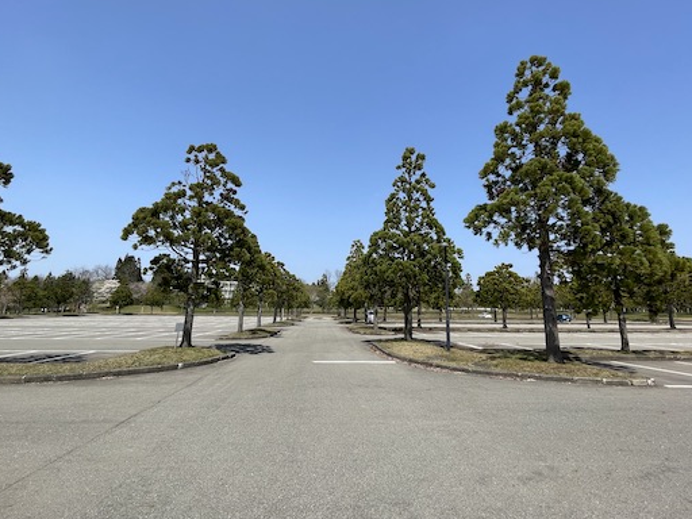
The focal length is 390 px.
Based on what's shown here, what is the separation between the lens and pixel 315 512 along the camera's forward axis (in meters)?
3.40

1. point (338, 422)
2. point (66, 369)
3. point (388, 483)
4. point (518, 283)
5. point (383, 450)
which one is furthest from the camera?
point (518, 283)

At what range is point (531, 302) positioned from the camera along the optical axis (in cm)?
5215

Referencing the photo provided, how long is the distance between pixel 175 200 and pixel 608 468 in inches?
577

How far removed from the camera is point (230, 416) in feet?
21.1

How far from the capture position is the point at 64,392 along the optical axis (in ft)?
26.5

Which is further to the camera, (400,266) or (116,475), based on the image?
(400,266)

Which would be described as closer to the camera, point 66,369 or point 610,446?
point 610,446

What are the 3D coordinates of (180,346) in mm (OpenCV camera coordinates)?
(-6427, 3376, 14902)

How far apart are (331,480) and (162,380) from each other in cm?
728

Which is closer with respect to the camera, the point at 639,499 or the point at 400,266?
the point at 639,499

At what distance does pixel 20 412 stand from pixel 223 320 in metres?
50.2

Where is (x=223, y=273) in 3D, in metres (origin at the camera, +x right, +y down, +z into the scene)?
(-4.78, 0.56, 15.05)

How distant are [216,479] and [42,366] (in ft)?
31.1

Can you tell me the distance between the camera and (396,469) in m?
4.41

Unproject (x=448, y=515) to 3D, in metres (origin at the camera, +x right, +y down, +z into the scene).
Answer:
(0.86, 2.20, 3.42)

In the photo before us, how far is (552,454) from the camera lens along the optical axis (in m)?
5.02

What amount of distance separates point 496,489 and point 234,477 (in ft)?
8.71

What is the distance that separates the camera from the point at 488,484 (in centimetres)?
409

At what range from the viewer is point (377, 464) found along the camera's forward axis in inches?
179

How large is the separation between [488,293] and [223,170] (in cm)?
3406

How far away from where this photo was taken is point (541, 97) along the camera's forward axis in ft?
44.8

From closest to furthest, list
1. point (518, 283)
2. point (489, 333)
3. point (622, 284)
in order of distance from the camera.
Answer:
1. point (622, 284)
2. point (489, 333)
3. point (518, 283)
